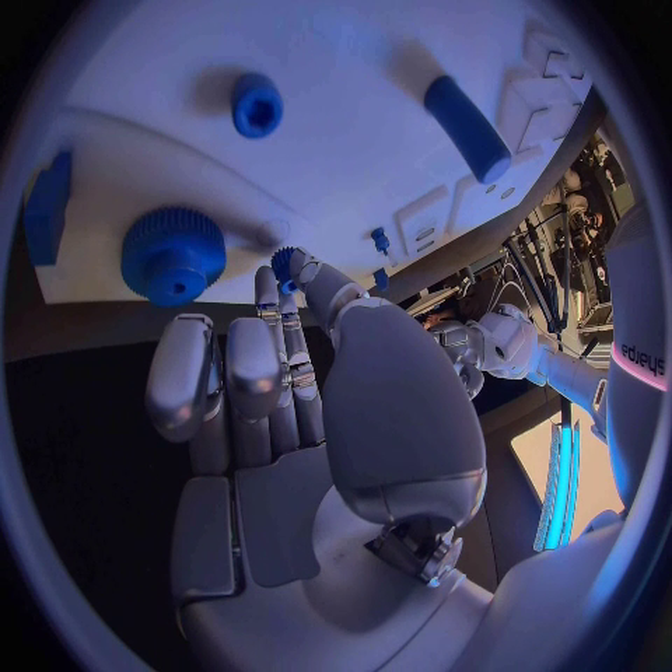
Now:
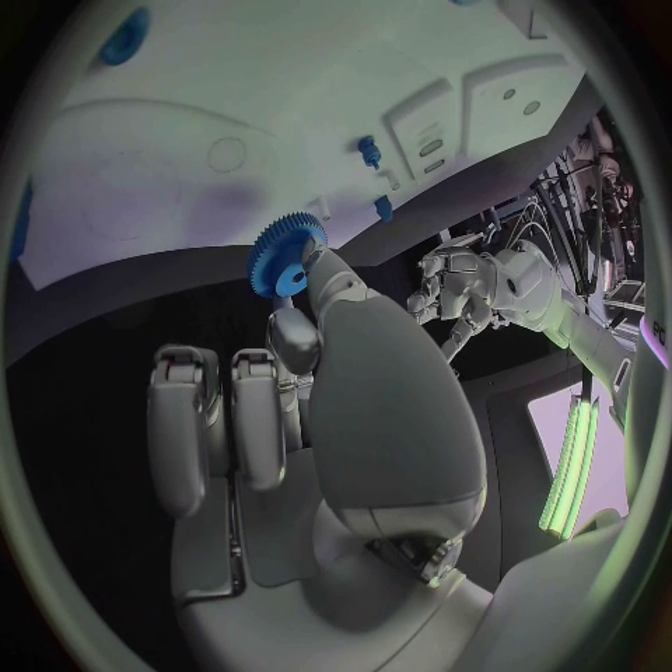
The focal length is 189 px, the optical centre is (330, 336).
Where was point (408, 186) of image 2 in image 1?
[402, 261]
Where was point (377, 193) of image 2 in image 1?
[376, 267]
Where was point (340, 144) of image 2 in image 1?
[357, 233]
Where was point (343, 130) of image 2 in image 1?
[364, 223]
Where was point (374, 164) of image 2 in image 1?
[384, 250]
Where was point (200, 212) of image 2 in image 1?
[234, 273]
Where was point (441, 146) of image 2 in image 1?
[433, 232]
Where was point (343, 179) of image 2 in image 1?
[353, 258]
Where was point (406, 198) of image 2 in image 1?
[399, 268]
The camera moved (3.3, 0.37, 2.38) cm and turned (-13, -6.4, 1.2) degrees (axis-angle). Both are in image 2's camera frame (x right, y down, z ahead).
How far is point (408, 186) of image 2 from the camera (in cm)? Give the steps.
Same point in image 1: (402, 261)
Lens distortion: too large to triangulate
Depth ≈ 20.3 cm
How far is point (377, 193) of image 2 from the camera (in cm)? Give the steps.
Same point in image 1: (376, 267)
Lens distortion: too large to triangulate
Depth ≈ 20.0 cm
